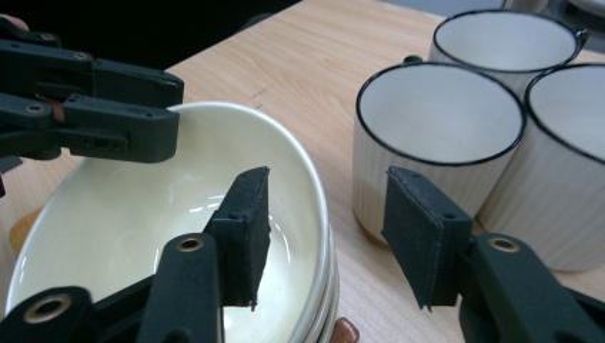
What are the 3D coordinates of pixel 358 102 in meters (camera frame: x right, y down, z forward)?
(0.033, -0.039, 0.176)

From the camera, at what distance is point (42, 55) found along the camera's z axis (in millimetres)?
141

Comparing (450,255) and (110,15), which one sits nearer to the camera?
(450,255)

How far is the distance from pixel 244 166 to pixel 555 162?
15.1 centimetres

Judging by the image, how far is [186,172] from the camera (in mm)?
163

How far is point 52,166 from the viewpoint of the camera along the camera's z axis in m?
0.315

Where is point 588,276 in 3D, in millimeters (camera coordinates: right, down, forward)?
(178, 65, 191)

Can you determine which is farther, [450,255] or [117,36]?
[117,36]

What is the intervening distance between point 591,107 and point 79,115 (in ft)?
0.863

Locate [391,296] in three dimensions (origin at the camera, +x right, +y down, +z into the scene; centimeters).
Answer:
(5.7, 7.9, 19.6)

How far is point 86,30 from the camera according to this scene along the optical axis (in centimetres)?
101.5

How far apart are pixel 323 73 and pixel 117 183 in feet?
0.926

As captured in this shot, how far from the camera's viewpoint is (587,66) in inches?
6.89

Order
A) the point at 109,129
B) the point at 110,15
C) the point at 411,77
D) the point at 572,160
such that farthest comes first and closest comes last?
the point at 110,15 → the point at 411,77 → the point at 572,160 → the point at 109,129

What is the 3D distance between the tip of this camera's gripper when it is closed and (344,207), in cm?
13.6

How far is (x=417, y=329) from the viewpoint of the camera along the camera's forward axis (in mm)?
182

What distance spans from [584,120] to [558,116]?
1.4cm

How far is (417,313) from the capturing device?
7.40 inches

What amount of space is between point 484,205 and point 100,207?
0.734 feet

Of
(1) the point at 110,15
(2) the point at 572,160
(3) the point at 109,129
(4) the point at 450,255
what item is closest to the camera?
(4) the point at 450,255

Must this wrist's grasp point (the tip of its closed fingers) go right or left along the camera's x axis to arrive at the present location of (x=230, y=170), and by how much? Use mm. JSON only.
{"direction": "left", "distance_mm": 46}

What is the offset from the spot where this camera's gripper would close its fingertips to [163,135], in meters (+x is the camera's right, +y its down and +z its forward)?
(-0.065, -0.021, 0.014)

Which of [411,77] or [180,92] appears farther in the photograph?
[411,77]

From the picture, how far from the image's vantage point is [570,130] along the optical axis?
190 mm

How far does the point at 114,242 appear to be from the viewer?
0.489 feet

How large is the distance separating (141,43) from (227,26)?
383 mm

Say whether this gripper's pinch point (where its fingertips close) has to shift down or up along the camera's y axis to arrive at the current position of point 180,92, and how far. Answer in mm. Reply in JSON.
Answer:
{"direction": "up", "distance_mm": 48}
